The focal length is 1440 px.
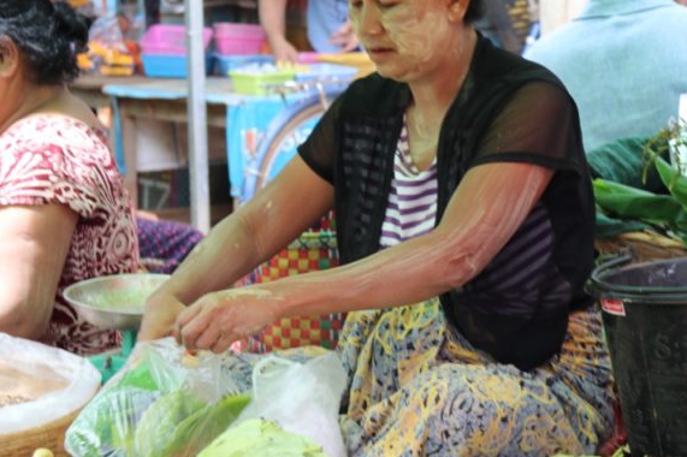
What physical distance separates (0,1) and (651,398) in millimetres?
1928

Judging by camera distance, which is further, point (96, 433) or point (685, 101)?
point (685, 101)

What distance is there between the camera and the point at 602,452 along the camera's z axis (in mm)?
2932

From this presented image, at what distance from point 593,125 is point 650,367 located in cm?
156

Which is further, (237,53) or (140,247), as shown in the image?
(237,53)

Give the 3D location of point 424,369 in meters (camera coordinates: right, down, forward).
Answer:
(0.16, 0.28, 2.86)

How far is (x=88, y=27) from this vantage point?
3914mm

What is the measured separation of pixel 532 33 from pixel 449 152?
360cm

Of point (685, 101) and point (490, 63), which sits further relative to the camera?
point (685, 101)

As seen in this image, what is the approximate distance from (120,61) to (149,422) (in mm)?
5336

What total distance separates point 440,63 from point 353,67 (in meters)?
3.43

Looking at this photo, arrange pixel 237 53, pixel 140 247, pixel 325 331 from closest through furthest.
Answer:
pixel 325 331
pixel 140 247
pixel 237 53

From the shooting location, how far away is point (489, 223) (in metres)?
2.72

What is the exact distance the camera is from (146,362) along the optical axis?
281 cm

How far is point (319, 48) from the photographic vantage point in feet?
24.0

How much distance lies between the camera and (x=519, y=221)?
9.06ft

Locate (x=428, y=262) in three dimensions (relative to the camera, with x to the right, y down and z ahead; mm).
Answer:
(159, 64, 2679)

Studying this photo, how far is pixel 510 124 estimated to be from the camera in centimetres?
279

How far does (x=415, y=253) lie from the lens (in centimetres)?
269

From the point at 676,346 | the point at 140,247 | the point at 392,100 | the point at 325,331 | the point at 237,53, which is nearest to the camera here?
the point at 676,346

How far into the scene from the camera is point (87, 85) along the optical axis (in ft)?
25.5

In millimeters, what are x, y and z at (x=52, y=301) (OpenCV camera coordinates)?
(-697, 175, 3474)

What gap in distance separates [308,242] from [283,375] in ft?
2.45
